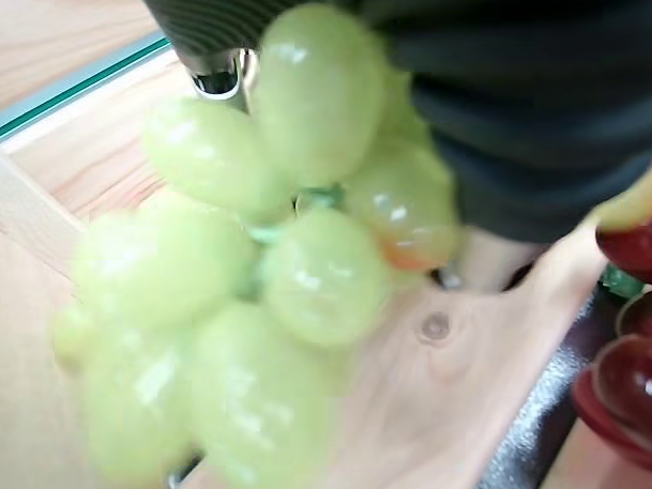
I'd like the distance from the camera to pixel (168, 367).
Depth: 8.6 centimeters.
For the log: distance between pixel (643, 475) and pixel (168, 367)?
Roughly 13.8 centimeters.
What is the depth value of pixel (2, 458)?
Maybe 6.8 centimeters.
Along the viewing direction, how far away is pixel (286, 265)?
8.3 centimeters.
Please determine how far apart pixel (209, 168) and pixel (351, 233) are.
approx 3.7 centimeters
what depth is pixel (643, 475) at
Depth: 9.0 centimeters.
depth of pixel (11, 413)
Its depth is about 7.8 centimeters.
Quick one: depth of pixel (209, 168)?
8.0 centimeters, roughly.
